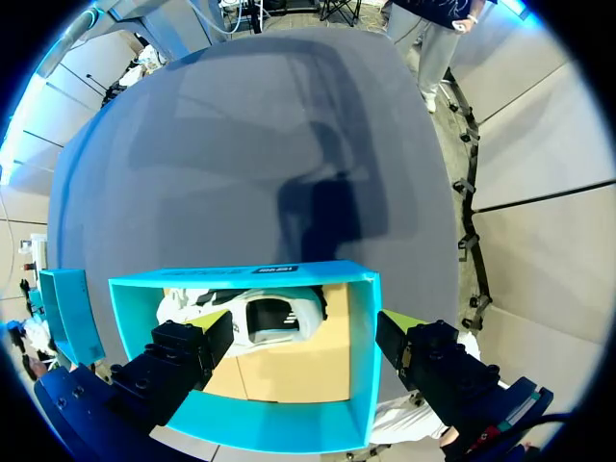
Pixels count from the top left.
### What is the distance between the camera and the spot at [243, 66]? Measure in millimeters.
349 mm.

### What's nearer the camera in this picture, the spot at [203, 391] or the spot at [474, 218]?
The spot at [203, 391].

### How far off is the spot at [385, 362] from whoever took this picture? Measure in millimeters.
316 mm.

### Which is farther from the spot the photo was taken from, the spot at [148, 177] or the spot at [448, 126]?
The spot at [448, 126].

